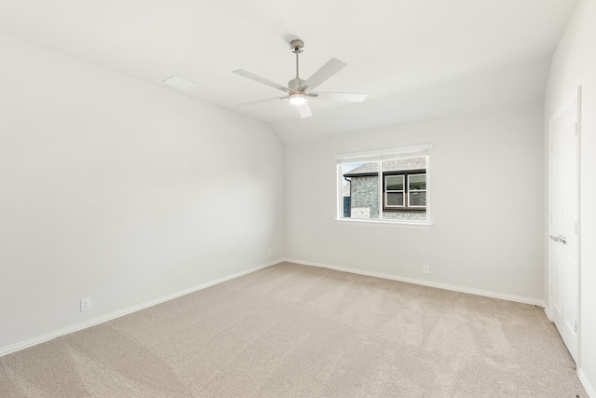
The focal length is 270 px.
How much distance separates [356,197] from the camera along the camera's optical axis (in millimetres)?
4934

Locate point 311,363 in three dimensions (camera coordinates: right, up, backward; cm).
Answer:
(11, -129, -216)

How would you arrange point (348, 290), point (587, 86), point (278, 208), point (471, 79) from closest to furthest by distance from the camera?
1. point (587, 86)
2. point (471, 79)
3. point (348, 290)
4. point (278, 208)

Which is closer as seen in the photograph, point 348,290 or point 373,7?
point 373,7

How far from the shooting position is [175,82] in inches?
130

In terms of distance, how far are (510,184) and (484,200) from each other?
34 centimetres

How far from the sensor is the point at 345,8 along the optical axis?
6.63 ft

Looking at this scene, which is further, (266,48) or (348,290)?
(348,290)

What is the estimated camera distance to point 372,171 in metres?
4.71

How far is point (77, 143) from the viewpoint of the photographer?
108 inches

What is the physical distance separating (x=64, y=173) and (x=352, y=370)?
3145mm

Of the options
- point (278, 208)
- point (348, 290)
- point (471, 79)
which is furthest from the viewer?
point (278, 208)

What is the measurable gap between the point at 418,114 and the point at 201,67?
2.94 m

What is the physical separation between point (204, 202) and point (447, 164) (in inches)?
138

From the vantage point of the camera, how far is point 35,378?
1.99 m

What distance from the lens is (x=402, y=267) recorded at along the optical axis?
420 cm

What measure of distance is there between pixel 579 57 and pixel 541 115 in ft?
5.00

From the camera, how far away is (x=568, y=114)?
2.29 m

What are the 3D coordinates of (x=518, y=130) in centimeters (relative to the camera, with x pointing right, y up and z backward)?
(271, 85, -337)

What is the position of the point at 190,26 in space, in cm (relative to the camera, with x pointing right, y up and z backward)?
(-88, 140, -223)

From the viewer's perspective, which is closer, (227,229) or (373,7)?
(373,7)

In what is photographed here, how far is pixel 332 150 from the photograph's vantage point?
490 cm

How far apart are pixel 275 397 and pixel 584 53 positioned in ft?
10.3
